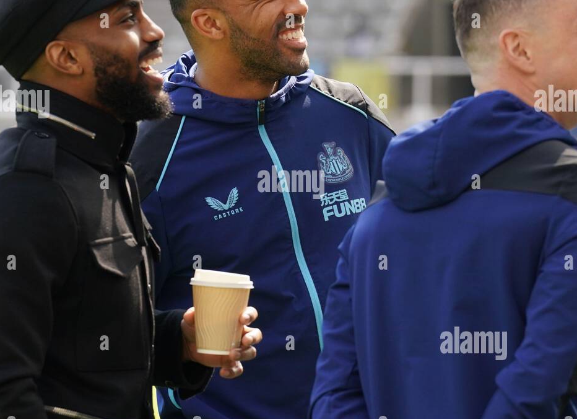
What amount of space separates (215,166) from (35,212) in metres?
0.88

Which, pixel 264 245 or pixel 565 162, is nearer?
pixel 565 162

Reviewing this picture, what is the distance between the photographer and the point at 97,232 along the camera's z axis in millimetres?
2405

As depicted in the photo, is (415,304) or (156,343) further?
(156,343)

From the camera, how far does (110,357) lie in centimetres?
241

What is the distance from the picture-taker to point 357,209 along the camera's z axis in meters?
3.18

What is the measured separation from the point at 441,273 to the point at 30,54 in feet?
3.52

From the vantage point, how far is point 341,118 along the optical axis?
10.7 ft

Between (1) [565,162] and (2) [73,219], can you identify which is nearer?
(1) [565,162]

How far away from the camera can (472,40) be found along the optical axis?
2.26 meters

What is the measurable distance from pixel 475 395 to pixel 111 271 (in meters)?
0.81

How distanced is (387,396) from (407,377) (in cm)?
7

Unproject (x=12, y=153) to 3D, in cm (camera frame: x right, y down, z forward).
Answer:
(-58, -12, 235)

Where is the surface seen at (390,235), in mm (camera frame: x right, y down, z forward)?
(196, 50, 2142)

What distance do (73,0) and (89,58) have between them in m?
0.14

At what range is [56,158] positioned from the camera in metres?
2.40

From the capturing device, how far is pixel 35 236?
7.42 feet

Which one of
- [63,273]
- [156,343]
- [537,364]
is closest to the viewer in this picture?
[537,364]

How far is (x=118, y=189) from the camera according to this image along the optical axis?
2565mm

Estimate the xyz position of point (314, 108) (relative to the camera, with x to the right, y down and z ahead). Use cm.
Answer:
(8, -29, 326)

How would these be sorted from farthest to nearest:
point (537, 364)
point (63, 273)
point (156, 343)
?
point (156, 343) > point (63, 273) > point (537, 364)

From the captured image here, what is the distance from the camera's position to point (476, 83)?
2.27 metres

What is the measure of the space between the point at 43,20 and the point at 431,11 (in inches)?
657
